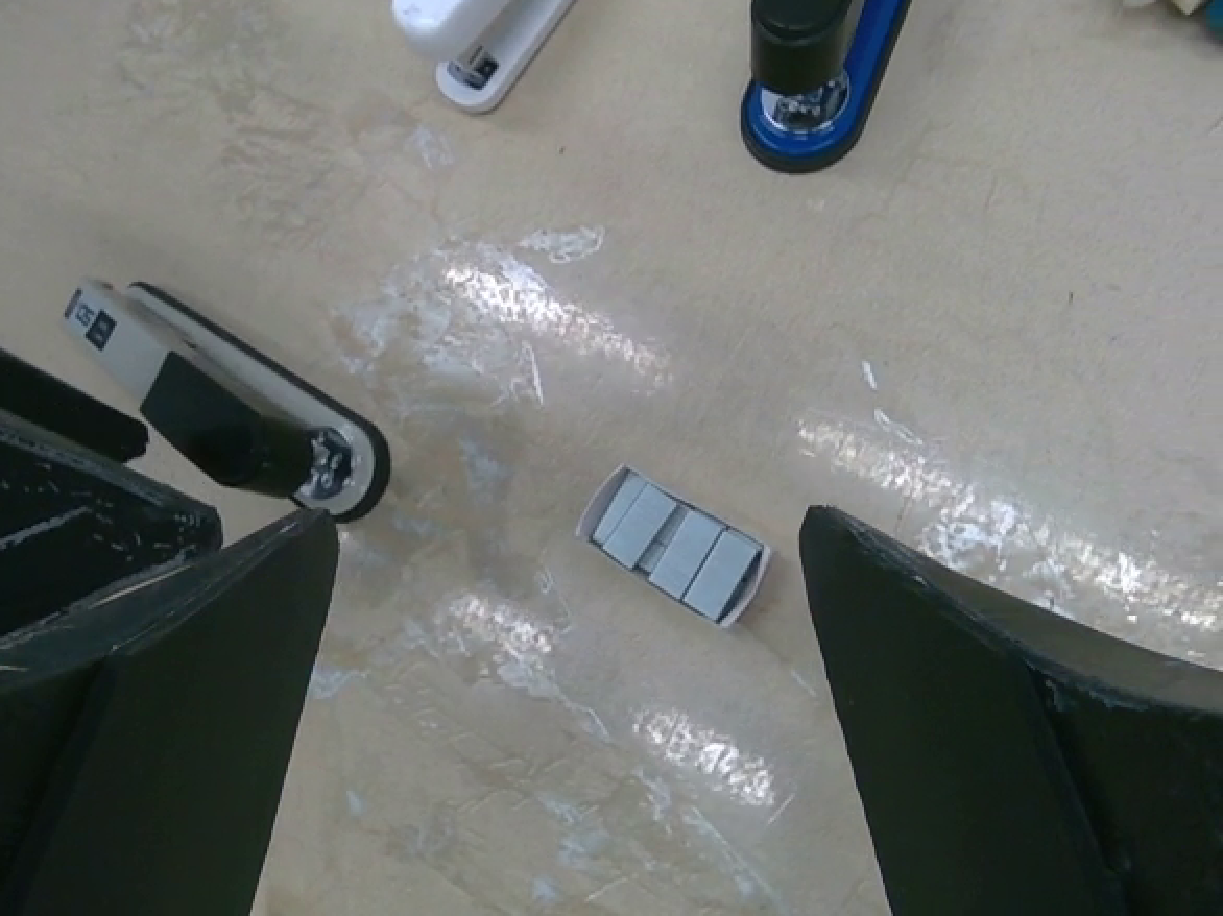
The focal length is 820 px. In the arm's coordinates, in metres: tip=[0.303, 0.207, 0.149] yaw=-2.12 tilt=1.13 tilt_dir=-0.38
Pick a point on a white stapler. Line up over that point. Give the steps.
White stapler: pixel (478, 7)
Going straight down, the gripper lands at: (691, 563)
Gap right in the image ≈ -0.060 m
Gap up in the image ≈ 0.186 m
Image right, in the arm's axes = (cos(yaw), sin(yaw)) = (cos(-2.12), sin(-2.12)) = (-0.522, -0.853)
Image up, in the arm's axes = (-sin(yaw), cos(yaw)) = (0.853, -0.522)
Move = gap right × image right + gap up × image up = -0.060 × (-0.522, -0.853) + 0.186 × (0.853, -0.522) = (0.190, -0.046) m
Target = tip + move = (0.303, 0.207) + (0.190, -0.046) = (0.493, 0.161) m
Length of the move = √(0.190² + (-0.046)²) = 0.195 m
Lined up before the move (within 0.02 m)? 0.195 ≥ 0.02, so no
